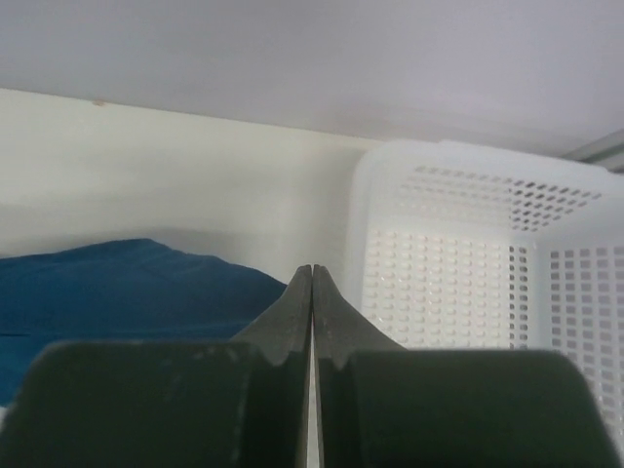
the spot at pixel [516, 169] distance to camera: 285 mm
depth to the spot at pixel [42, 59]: 278 mm
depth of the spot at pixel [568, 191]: 307 mm
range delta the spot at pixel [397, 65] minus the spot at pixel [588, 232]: -87 mm
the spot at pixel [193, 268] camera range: 339 mm
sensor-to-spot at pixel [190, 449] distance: 29 mm
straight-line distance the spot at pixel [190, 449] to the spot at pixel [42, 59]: 346 mm
